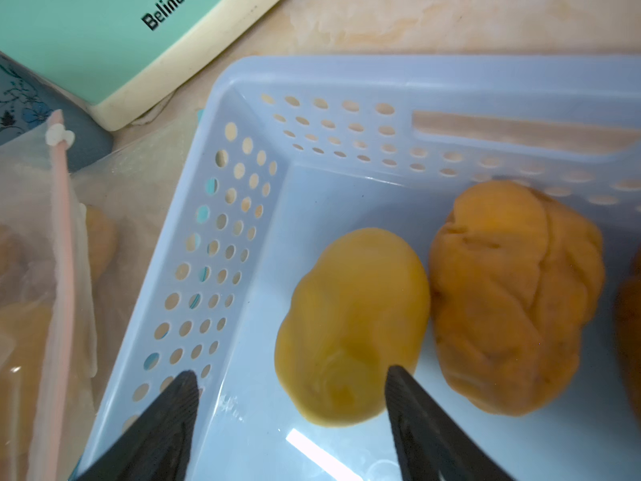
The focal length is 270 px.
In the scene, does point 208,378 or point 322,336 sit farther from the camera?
point 208,378

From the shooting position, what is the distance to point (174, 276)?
0.12 meters

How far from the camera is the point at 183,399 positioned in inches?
3.22

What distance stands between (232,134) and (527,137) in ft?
0.42

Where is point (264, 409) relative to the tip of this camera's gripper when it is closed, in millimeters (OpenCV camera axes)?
(-27, 54, 78)

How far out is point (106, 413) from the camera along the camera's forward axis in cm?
11.4

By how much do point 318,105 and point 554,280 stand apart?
0.11 meters

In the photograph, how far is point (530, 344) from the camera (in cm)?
10.2

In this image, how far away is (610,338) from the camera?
0.14 metres

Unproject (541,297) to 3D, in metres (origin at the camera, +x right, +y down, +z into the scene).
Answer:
(0.075, 0.018, 0.103)

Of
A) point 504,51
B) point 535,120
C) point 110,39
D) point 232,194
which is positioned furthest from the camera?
point 110,39

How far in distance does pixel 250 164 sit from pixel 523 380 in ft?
0.48

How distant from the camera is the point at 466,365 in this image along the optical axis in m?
0.11

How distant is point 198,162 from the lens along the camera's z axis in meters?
0.12

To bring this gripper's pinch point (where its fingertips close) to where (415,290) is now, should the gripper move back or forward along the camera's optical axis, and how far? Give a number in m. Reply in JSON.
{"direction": "forward", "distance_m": 0.020}

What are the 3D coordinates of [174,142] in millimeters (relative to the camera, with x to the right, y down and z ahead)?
(-140, -87, 240)

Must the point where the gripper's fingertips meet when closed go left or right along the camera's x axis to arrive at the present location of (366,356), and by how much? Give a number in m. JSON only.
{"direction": "right", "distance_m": 0.027}

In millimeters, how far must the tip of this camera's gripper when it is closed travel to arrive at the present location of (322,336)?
19

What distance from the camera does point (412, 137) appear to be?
0.417 feet

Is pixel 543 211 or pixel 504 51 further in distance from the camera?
pixel 504 51

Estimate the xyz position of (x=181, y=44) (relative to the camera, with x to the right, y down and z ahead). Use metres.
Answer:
(-0.118, -0.154, 0.211)

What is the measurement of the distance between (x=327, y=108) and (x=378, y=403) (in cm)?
11.8

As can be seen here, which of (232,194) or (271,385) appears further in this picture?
(271,385)

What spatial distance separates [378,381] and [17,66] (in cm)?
33.8

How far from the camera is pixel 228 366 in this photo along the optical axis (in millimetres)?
184

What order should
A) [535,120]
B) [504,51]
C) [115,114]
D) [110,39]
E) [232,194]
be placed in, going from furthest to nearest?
1. [115,114]
2. [110,39]
3. [504,51]
4. [232,194]
5. [535,120]

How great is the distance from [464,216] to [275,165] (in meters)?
0.11
